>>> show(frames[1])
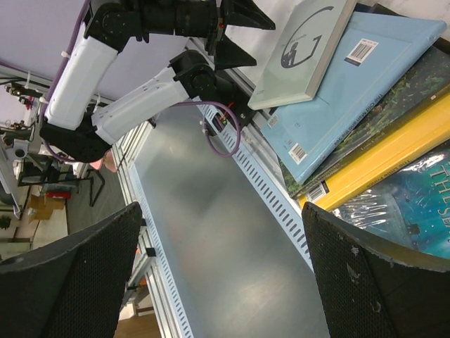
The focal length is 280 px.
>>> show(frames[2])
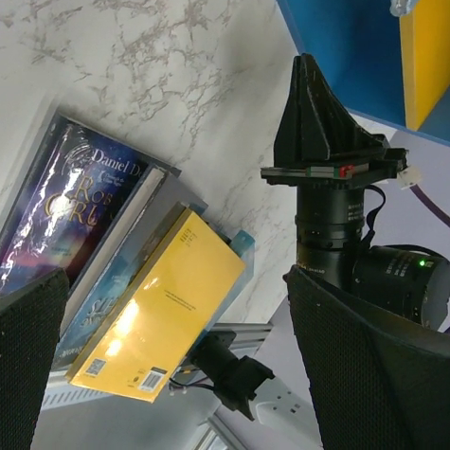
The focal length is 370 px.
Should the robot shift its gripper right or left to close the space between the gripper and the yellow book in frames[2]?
left
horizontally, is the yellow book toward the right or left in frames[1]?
right
